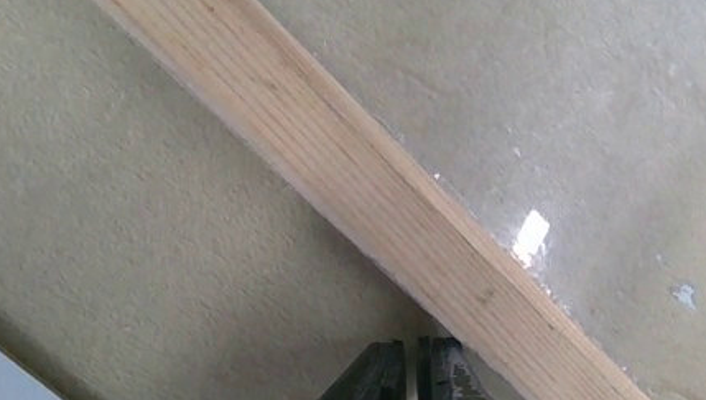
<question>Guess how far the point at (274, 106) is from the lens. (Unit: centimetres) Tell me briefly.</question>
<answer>13.1 centimetres.</answer>
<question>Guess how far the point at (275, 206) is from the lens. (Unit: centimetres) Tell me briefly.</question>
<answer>14.2 centimetres.</answer>
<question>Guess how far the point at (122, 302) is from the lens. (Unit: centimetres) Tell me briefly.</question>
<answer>13.9 centimetres.</answer>
